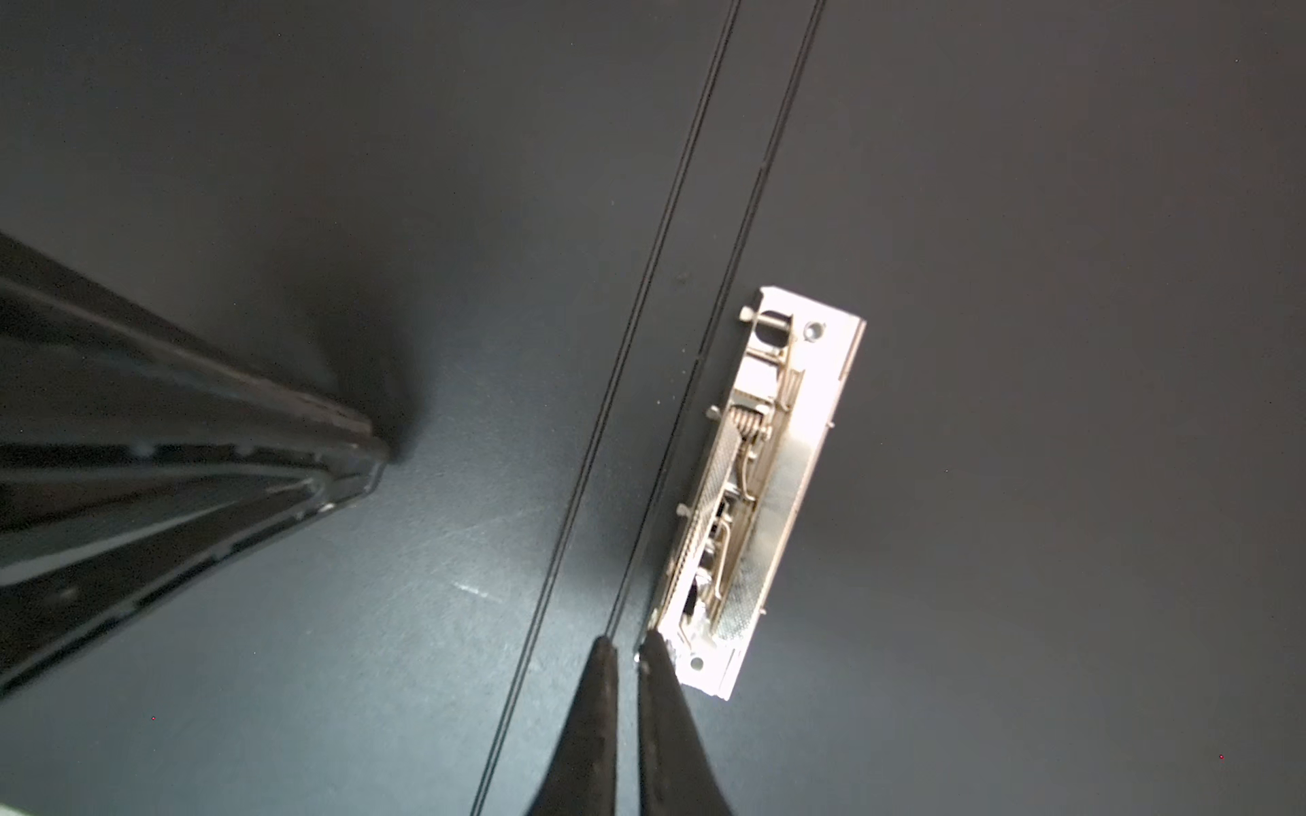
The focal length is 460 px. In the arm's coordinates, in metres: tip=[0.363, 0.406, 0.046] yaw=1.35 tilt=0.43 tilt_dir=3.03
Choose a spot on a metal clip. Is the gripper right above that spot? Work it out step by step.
Metal clip: at (763, 487)
Going straight down, the gripper lands at: (623, 593)
Offset right in the image ≈ 0.036 m
Offset up in the image ≈ 0.028 m
Image right, in the arm's axes = (cos(yaw), sin(yaw)) = (cos(1.35), sin(1.35)) = (0.219, 0.976)
Image up, in the arm's axes = (-sin(yaw), cos(yaw)) = (-0.976, 0.219)
Move = offset right × image right + offset up × image up = 0.036 × (0.219, 0.976) + 0.028 × (-0.976, 0.219) = (-0.019, 0.041) m
Goal = tip + move = (0.363, 0.406) + (-0.019, 0.041) = (0.344, 0.447) m
Length of the move = √((-0.019)² + 0.041²) = 0.045 m
Lined up (within 0.02 m)? 0.045 ≥ 0.02, so no
